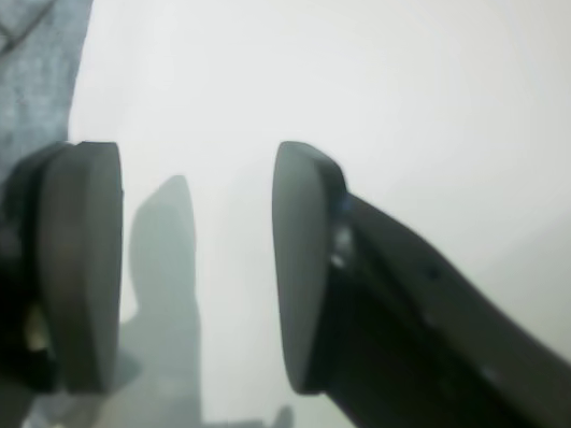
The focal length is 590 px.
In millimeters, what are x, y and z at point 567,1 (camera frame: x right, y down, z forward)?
(85, -65, 189)

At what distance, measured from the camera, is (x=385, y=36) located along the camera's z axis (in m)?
0.16

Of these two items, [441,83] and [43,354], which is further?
[441,83]

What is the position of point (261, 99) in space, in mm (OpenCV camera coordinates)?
(-6, -29, 151)

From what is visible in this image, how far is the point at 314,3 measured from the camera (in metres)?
0.15

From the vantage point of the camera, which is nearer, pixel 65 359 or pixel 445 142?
pixel 65 359

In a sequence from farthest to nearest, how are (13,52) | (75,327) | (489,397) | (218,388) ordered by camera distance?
(218,388)
(13,52)
(75,327)
(489,397)

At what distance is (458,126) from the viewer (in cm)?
18.1

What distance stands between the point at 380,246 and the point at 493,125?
0.12 meters

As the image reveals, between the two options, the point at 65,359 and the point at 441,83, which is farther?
the point at 441,83

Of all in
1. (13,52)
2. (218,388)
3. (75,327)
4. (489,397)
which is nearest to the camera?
(489,397)

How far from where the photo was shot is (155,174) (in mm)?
143

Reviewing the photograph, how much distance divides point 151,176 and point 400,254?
0.259 ft

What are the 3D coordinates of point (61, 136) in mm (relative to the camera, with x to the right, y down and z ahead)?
(-51, -18, 130)

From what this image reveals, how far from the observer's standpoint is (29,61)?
12.1 cm

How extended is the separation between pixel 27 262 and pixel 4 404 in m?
0.02

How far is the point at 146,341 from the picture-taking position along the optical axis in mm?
151

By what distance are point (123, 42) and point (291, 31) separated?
0.142 ft

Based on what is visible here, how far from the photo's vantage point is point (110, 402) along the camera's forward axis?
0.15m

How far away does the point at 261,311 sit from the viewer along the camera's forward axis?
0.17 m

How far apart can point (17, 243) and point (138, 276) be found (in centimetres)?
6.7

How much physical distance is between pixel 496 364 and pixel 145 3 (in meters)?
0.11

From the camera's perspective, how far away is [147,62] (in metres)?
0.14
